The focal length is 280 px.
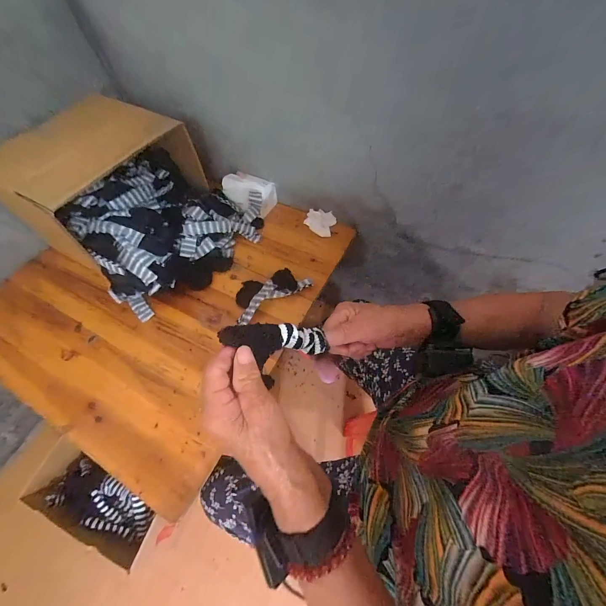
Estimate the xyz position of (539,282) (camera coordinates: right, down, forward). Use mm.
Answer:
(524, -45, 629)

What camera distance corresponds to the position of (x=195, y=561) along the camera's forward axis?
822 mm

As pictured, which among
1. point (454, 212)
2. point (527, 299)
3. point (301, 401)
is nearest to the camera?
point (527, 299)

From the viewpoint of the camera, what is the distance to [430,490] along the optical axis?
264 millimetres

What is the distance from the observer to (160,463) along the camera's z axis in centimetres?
50.6

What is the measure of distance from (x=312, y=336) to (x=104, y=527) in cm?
80.5

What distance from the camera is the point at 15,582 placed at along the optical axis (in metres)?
0.77

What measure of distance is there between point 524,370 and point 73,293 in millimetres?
898

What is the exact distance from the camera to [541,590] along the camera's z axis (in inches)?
6.08

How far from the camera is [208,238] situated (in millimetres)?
732

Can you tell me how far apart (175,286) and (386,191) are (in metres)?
0.55

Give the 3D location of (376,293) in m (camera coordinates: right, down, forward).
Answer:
(0.247, -0.032, 0.960)

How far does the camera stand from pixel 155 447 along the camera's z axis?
52.0cm

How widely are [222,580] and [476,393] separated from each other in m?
0.96

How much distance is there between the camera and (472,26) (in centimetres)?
33.9

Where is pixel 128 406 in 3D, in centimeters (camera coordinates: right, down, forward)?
(-34.6, 20.6, 56.3)

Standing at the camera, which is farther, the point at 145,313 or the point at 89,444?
the point at 145,313

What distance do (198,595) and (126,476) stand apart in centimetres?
56.7

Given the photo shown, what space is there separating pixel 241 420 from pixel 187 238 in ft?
1.94

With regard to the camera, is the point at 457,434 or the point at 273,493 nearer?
the point at 273,493

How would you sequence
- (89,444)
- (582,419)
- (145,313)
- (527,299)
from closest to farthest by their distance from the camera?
1. (582,419)
2. (527,299)
3. (89,444)
4. (145,313)

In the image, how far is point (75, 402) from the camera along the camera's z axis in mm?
567

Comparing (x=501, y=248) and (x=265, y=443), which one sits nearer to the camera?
(x=265, y=443)
